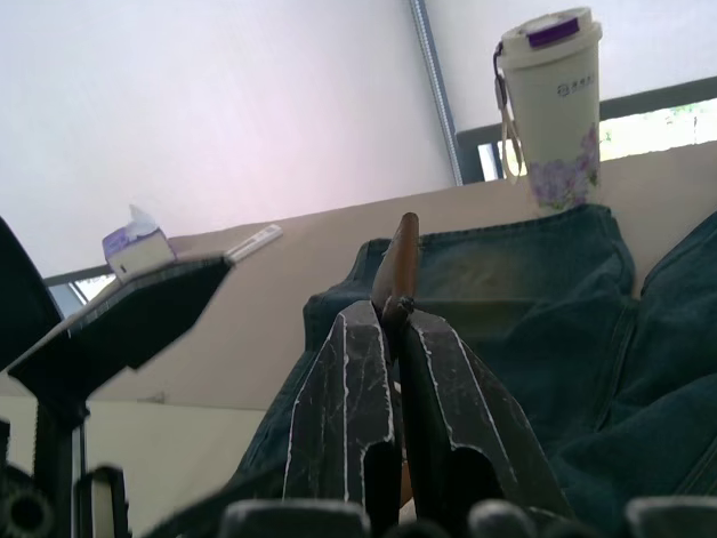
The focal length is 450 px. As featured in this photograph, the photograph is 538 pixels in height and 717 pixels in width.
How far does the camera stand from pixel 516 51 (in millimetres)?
405

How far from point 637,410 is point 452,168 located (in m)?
0.631

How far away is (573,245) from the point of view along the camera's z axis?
1.330ft

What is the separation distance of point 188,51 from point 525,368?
2.726 feet

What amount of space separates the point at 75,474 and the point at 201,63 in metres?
0.852

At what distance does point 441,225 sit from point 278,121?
18.26 inches

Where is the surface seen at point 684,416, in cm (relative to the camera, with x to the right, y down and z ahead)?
(17.2, 7.8, 23.5)

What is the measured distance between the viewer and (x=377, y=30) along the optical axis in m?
0.744

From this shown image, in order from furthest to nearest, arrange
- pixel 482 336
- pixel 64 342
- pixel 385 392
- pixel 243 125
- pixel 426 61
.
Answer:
pixel 243 125 → pixel 426 61 → pixel 482 336 → pixel 64 342 → pixel 385 392

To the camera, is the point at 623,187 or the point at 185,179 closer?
the point at 623,187

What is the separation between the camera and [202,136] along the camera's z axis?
0.918 meters

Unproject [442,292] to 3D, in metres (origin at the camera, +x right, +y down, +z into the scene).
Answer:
(0.078, 0.023, 0.420)

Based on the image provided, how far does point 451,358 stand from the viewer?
2.87 inches

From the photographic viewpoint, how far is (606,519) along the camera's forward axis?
8.28 inches

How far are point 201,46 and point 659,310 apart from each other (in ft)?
2.766

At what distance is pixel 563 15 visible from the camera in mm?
396

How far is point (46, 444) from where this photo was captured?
0.494 ft

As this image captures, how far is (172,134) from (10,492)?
92.7 centimetres

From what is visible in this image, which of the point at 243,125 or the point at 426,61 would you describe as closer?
the point at 426,61

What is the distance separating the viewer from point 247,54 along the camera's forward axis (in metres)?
0.810

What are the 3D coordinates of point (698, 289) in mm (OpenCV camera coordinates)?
(230, 14, 301)

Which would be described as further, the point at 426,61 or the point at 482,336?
the point at 426,61

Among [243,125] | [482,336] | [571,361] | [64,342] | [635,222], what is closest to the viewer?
[64,342]
